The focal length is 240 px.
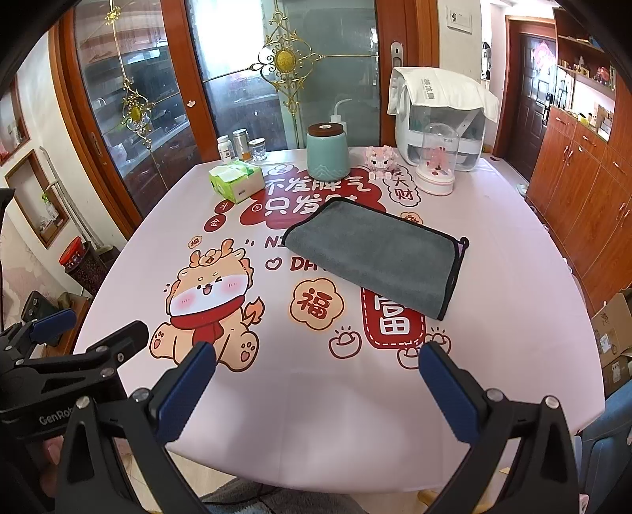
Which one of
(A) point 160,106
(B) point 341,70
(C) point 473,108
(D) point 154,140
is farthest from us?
(D) point 154,140

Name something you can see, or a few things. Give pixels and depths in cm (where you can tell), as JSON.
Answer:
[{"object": "teal jar", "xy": [328, 152], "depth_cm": 52.5}, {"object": "grey towel", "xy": [375, 255], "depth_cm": 40.3}, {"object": "green tissue pack", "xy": [236, 182], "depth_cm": 53.3}, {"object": "pink-based glass dome", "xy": [437, 166]}]

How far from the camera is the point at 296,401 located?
0.27m

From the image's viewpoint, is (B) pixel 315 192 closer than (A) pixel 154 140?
Yes

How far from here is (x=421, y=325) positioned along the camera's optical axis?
32.1 cm

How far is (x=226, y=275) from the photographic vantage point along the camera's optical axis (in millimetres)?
420

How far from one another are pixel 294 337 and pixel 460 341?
0.24 m

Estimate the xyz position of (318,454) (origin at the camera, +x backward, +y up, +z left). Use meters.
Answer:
(-0.227, -0.215, -0.002)

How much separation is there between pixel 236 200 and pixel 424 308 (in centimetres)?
48.7

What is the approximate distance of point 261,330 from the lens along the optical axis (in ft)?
1.13

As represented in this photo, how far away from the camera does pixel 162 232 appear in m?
0.54

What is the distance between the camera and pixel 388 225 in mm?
447

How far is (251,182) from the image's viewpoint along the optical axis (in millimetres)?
562

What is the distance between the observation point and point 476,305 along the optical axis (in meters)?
0.33

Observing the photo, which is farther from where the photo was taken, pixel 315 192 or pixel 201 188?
pixel 201 188

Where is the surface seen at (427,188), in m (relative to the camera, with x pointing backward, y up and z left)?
(-0.518, 0.204, -0.270)

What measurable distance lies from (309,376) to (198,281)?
10.70 inches

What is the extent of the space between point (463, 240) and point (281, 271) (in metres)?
0.36
